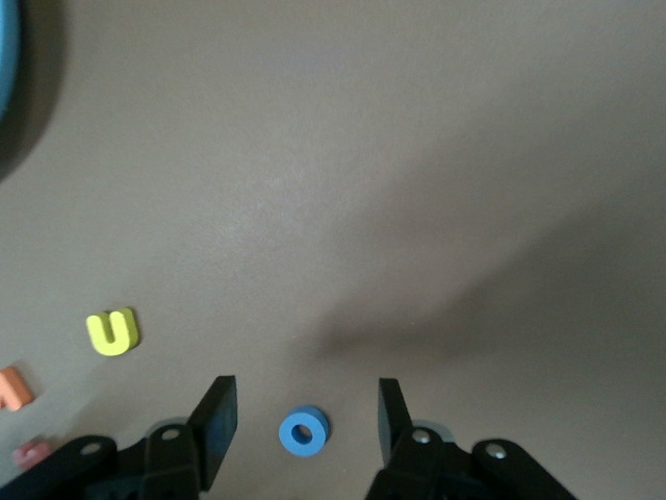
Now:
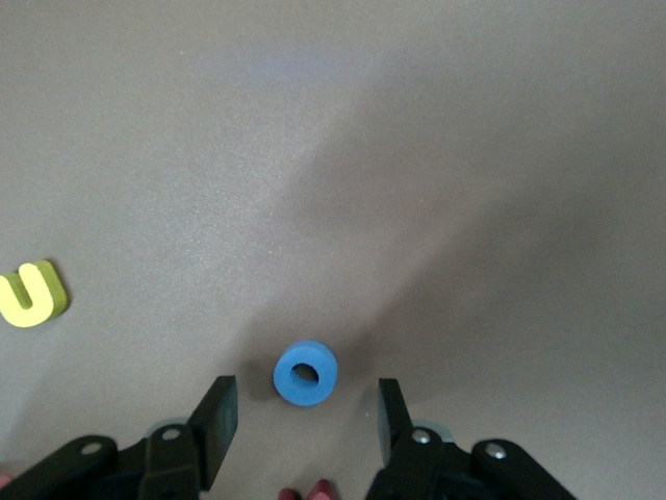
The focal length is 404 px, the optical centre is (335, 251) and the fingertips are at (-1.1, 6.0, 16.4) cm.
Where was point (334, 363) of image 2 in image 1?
[325, 427]
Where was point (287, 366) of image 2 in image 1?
[290, 425]
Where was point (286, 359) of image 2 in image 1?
[290, 420]
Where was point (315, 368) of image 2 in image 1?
[311, 430]
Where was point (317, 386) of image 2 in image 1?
[311, 443]
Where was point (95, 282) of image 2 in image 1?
[161, 325]
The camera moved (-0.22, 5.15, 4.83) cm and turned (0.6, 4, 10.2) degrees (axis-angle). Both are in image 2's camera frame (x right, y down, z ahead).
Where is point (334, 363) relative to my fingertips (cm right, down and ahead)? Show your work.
Same point in image 1: (325, 427)
Lens distortion: small
Corrected for the turn = (325, 427) rotated by (-0.6, -4, -10.2) degrees = (329, 434)
Disparity in y = 434 − 363 = 71 px
Pixels from centre = 434 − 251 = 183 px
Depth = (focal length × move down − pixels from centre × move ahead) / disparity = (404 × 5.15 − 183 × 4.83) / 71 = (2080.6 − 883.89) / 71 = 1196.71 / 71 = 16.9 cm
Right of the camera = (x − centre x) × depth / focal length = (334 − 335) × 16.9 / 404 = 0.0 cm
Down from the camera = (y − centre y) × depth / focal length = (363 − 251) × 16.9 / 404 = 4.7 cm
From the fingertips = (right, down, depth) − fingertips = (0.0, 4.7, 16.9) − (-1.1, 6.0, 16.4) = (1.1, -1.3, 0.5) cm
If I closed now, would that point be between the fingertips? maybe
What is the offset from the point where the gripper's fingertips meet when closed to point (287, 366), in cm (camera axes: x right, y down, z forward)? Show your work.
Same point in image 1: (290, 425)
Lens distortion: small
Corrected for the turn = (290, 425) rotated by (-0.6, -4, -10.2) degrees = (294, 439)
Disparity in y = 439 − 366 = 73 px
Pixels from centre = 439 − 251 = 188 px
Depth = (focal length × move down − pixels from centre × move ahead) / disparity = (404 × 5.15 − 188 × 4.83) / 73 = (2080.6 − 908.04) / 73 = 1172.56 / 73 = 16.1 cm
Right of the camera = (x − centre x) × depth / focal length = (287 − 335) × 16.1 / 404 = -1.9 cm
Down from the camera = (y − centre y) × depth / focal length = (366 − 251) × 16.1 / 404 = 4.6 cm
From the fingertips = (right, down, depth) − fingertips = (-1.9, 4.6, 16.1) − (-1.1, 6.0, 16.4) = (-0.8, -1.4, -0.3) cm
If I closed now, would that point be between the fingertips? maybe
